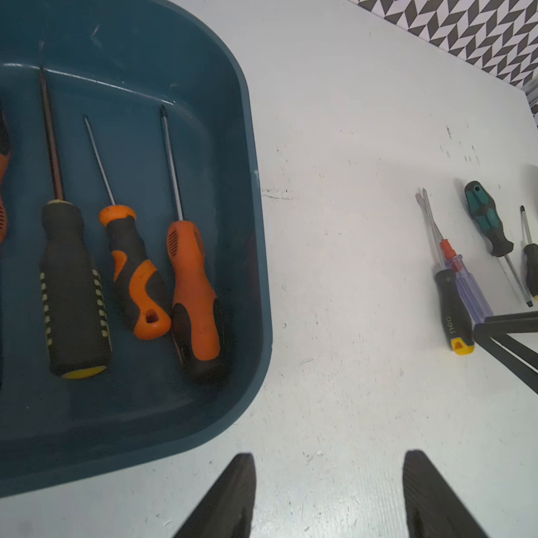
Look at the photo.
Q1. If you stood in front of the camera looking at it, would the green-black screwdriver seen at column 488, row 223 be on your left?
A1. yes

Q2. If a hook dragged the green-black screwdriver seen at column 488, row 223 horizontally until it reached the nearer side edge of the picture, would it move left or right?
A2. right

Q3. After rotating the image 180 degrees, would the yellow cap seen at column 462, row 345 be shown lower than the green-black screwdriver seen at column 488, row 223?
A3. no

